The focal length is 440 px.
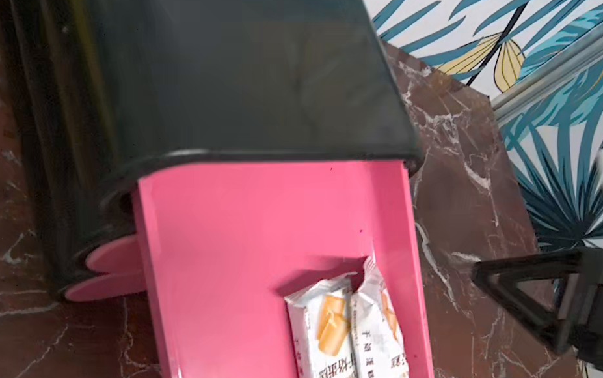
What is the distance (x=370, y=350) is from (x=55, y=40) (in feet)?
0.714

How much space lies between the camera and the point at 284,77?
214mm

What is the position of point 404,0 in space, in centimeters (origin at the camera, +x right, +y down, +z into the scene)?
(14.5, -24.4, 66.3)

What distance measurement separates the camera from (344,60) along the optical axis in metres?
0.250

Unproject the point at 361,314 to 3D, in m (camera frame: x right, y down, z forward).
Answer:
(0.034, 0.068, 0.245)

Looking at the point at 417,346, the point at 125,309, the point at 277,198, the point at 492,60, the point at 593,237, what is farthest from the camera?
the point at 492,60

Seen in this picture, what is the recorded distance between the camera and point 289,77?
0.217 m

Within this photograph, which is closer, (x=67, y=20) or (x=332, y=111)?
(x=67, y=20)

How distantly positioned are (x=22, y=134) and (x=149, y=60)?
0.478ft

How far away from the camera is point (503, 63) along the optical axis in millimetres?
807

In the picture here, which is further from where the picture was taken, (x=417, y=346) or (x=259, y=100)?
(x=417, y=346)

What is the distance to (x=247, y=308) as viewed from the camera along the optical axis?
0.224 m

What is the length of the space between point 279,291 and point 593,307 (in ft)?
0.633

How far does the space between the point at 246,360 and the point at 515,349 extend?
48.3 cm

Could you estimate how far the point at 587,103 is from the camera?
30.82 inches

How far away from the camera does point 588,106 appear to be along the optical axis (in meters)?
0.779

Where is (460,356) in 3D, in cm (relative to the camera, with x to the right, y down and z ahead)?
(18.4, 18.3, 49.8)

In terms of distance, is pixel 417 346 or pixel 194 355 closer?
pixel 194 355

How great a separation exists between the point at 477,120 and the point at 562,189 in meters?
0.183

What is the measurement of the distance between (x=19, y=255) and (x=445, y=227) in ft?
1.611

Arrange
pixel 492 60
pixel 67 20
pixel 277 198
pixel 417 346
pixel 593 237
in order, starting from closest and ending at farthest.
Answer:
pixel 67 20 → pixel 277 198 → pixel 417 346 → pixel 593 237 → pixel 492 60

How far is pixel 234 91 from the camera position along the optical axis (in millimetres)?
190

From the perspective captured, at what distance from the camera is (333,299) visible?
245 millimetres
